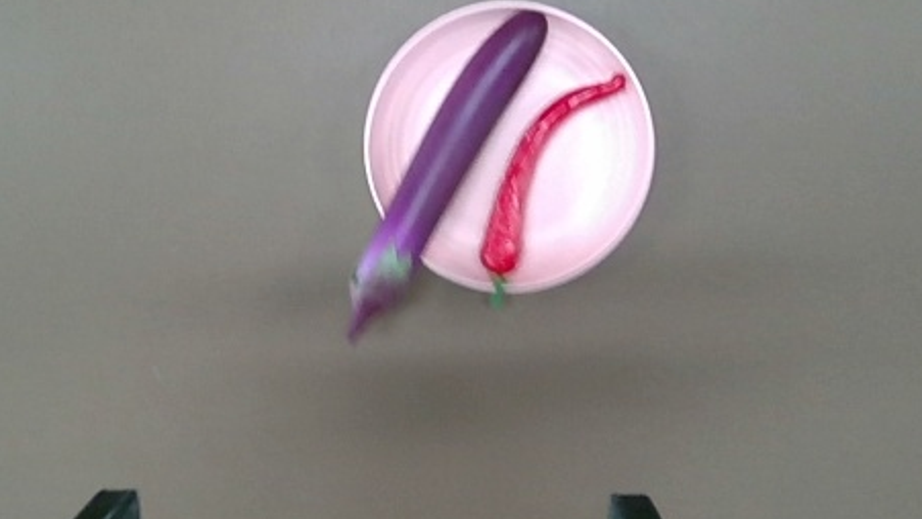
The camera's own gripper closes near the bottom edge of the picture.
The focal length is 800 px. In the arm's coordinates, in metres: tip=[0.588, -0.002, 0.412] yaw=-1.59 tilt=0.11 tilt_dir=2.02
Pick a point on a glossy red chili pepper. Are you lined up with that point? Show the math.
Glossy red chili pepper: pixel (499, 254)
Spot straight below the gripper: (469, 221)
Gap right in the image ≈ 0.020 m
Gap up in the image ≈ -0.021 m
Image right, in the arm's axes = (cos(yaw), sin(yaw)) = (cos(-1.59), sin(-1.59)) = (-0.019, -1.000)
Image up, in the arm's axes = (-sin(yaw), cos(yaw)) = (1.000, -0.019)
Move = gap right * image right + gap up * image up = 0.020 * (-0.019, -1.000) + (-0.021) * (1.000, -0.019) = (-0.021, -0.020) m
Target = tip + move = (0.588, -0.002) + (-0.021, -0.020) = (0.567, -0.022) m
Length of the move = sqrt((-0.021)^2 + (-0.020)^2) = 0.029 m
Lined up (within 0.02 m)? 0.029 >= 0.02, so no
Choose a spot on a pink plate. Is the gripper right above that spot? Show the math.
Pink plate: pixel (587, 197)
Spot straight below the gripper: (469, 221)
Gap right in the image ≈ 0.082 m
Gap up in the image ≈ 0.016 m
Image right, in the arm's axes = (cos(yaw), sin(yaw)) = (cos(-1.59), sin(-1.59)) = (-0.019, -1.000)
Image up, in the arm's axes = (-sin(yaw), cos(yaw)) = (1.000, -0.019)
Move = gap right * image right + gap up * image up = 0.082 * (-0.019, -1.000) + 0.016 * (1.000, -0.019) = (0.014, -0.082) m
Target = tip + move = (0.588, -0.002) + (0.014, -0.082) = (0.602, -0.084) m
Length of the move = sqrt(0.014^2 + (-0.082)^2) = 0.083 m
Lined up (within 0.02 m)? 0.083 >= 0.02, so no
